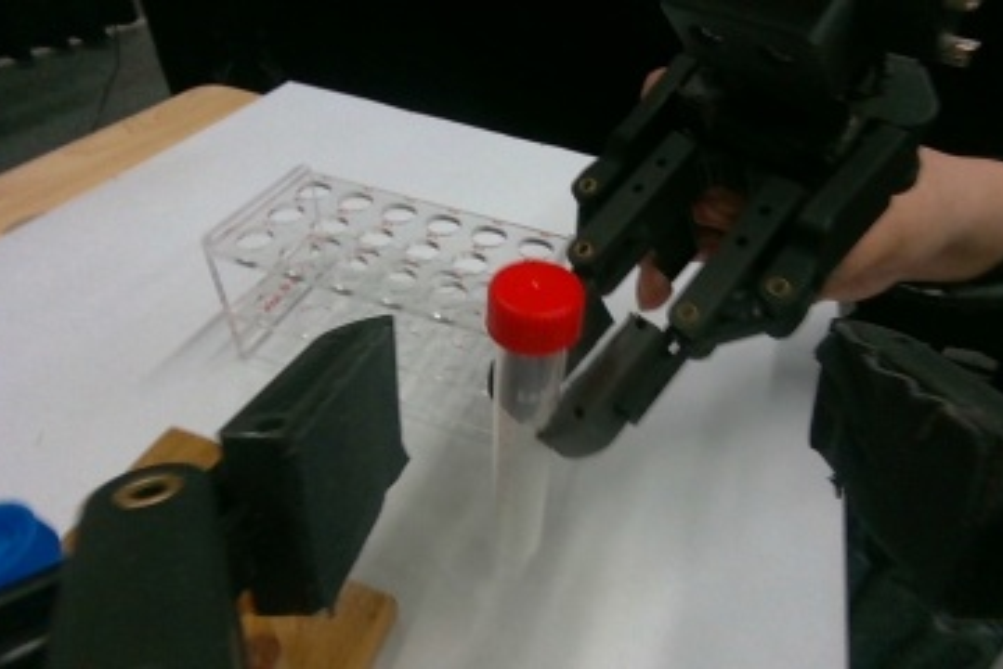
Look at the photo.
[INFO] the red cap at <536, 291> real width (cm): 2.0
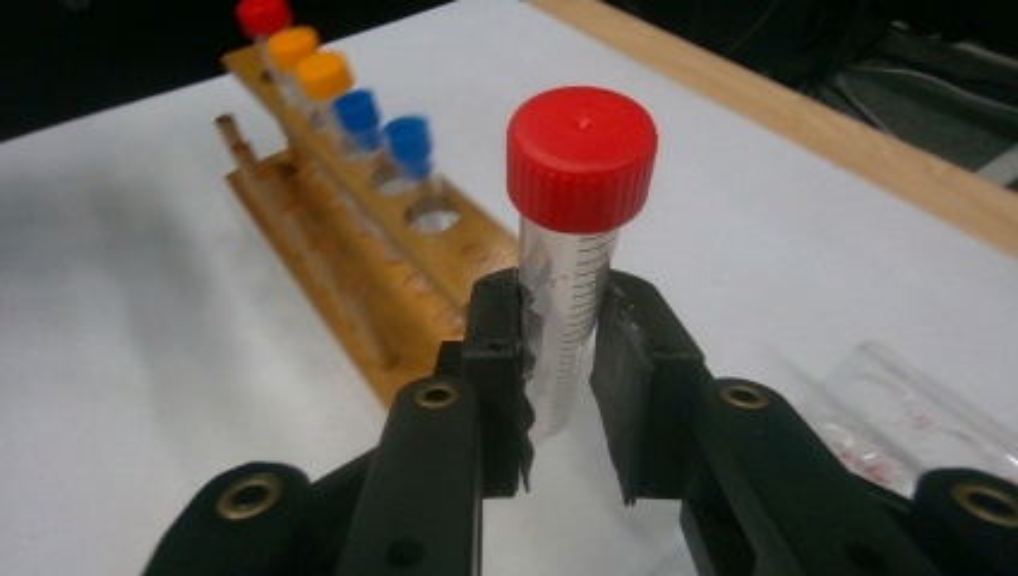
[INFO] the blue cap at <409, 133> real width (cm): 1.4
